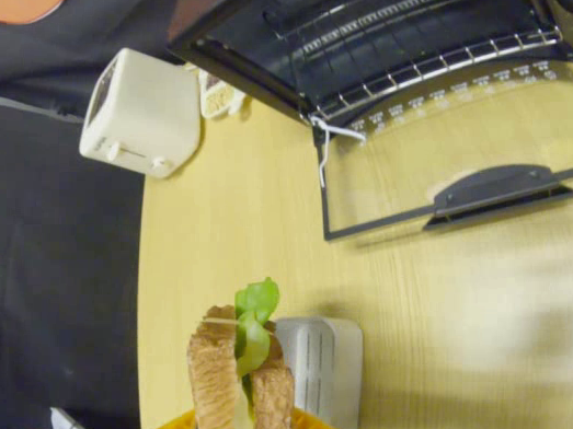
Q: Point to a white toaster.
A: [139, 113]
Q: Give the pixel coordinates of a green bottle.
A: No green bottle in view, so I can't say.
